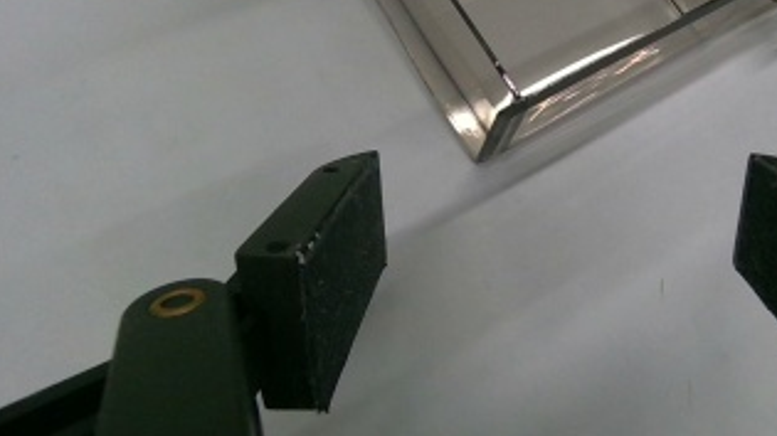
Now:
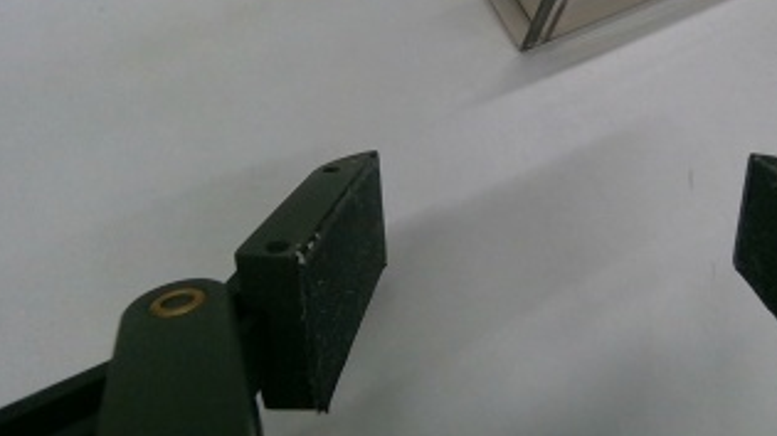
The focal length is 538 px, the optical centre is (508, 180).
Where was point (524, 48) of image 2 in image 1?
[480, 160]
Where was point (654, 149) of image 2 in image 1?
[623, 258]
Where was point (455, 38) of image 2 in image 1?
[406, 154]
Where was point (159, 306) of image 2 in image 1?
on the gripper
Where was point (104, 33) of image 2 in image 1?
[23, 185]
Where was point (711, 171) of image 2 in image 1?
[684, 277]
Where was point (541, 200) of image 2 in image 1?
[505, 330]
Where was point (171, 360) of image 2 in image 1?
on the gripper
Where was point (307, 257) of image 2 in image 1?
on the gripper
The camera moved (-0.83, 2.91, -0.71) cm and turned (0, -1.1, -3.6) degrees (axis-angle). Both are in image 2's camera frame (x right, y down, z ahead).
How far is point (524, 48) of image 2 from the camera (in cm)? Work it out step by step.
In image 1: (480, 160)
Lens distortion: small
Without the rotation = (480, 160) rotated by (0, 1.1, 3.6) degrees = (492, 159)
Disparity in y = 159 - 48 = 111 px
Pixels from centre = 159 - 180 = -21 px
Depth = (focal length * move down - pixels from centre * move ahead) / disparity = (538 * 2.91 - (-21) * (-0.71)) / 111 = (1565.58 - 14.91) / 111 = 1550.67 / 111 = 14.0 cm
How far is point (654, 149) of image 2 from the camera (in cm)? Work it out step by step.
In image 1: (623, 258)
Lens distortion: small
Without the rotation = (623, 258) rotated by (0, 1.1, 3.6) degrees = (629, 266)
Disparity in y = 266 - 149 = 117 px
Pixels from centre = 266 - 180 = 86 px
Depth = (focal length * move down - pixels from centre * move ahead) / disparity = (538 * 2.91 - 86 * (-0.71)) / 117 = (1565.58 - (-61.06)) / 117 = 1626.64 / 117 = 13.9 cm
